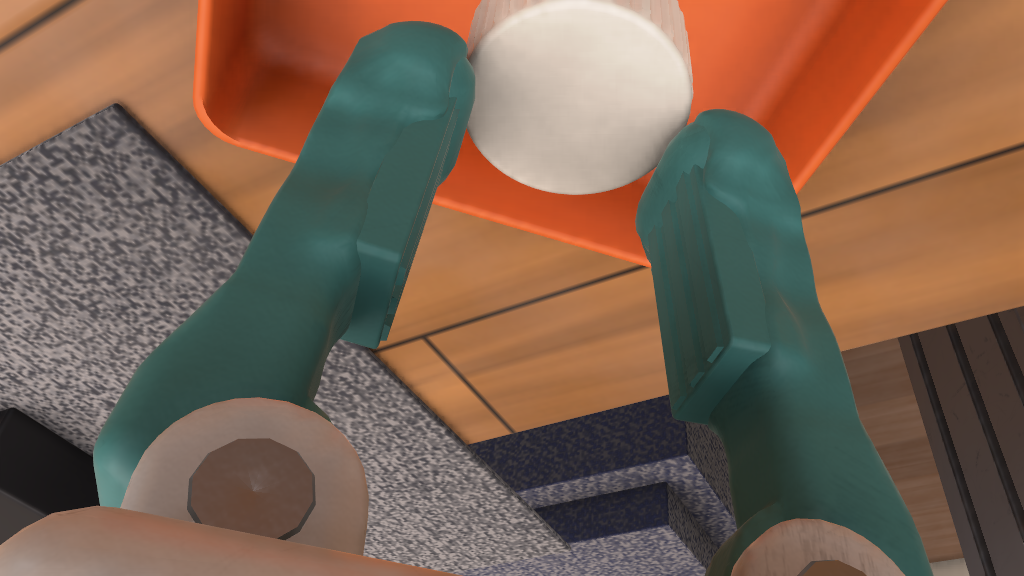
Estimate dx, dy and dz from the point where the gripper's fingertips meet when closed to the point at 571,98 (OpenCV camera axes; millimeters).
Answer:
(1, -4, -6)

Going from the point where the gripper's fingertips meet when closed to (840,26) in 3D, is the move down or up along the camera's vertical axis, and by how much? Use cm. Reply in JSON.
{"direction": "up", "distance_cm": 3.5}

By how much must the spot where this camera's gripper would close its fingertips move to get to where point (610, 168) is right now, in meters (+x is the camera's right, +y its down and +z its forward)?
(0.007, 0.004, 0.002)

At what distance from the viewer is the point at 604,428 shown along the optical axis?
73.0cm

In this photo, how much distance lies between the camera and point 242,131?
7.43 inches

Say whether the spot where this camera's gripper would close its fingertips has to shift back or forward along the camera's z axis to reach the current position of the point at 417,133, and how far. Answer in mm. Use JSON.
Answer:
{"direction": "back", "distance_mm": 21}

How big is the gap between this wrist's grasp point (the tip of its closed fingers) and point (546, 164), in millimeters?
5

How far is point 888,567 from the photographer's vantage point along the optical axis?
7.7cm

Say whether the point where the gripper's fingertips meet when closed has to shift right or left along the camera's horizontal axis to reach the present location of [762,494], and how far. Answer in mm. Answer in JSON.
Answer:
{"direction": "right", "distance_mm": 19}

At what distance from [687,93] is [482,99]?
2.8cm

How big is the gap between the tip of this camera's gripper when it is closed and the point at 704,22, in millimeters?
90

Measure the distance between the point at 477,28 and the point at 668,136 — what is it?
0.099 ft

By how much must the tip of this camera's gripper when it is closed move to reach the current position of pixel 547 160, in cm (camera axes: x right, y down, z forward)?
(-0.2, 0.3, 0.2)

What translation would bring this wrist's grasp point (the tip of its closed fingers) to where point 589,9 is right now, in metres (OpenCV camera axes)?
(0.003, -0.013, -0.015)

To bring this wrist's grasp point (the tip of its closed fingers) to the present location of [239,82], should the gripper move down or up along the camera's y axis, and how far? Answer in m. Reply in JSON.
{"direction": "up", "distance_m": 0.026}

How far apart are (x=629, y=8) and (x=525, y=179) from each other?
3.0 cm

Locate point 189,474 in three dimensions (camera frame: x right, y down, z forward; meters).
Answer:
(-0.024, 0.014, 0.065)

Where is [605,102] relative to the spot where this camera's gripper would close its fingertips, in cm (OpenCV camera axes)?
(0.6, -0.4, -0.6)

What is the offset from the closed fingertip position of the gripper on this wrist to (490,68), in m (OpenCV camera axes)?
(-0.010, -0.008, -0.008)

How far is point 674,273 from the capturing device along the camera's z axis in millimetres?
109
